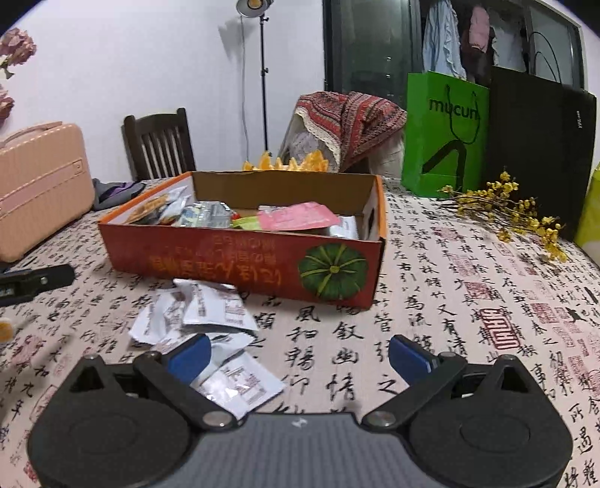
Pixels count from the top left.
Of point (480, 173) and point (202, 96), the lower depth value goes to point (480, 173).
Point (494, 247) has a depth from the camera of 35.0 centimeters.
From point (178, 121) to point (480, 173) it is 118.4 centimeters.
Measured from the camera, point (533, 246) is 35.6 centimeters away.
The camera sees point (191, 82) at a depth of 109.0 centimeters.
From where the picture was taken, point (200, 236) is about 24.2 centimeters away.
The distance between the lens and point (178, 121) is 103.9 centimeters.
